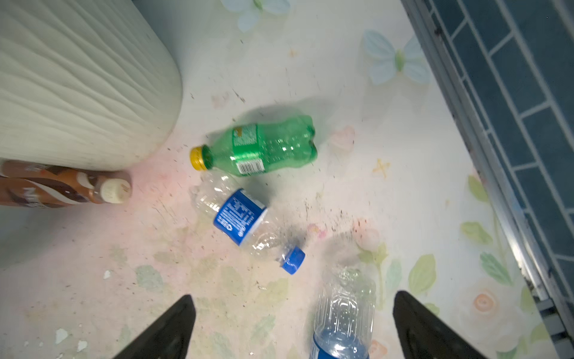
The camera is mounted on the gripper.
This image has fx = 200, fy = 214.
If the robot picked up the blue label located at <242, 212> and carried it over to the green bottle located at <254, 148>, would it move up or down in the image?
up
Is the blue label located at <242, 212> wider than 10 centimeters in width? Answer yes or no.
no
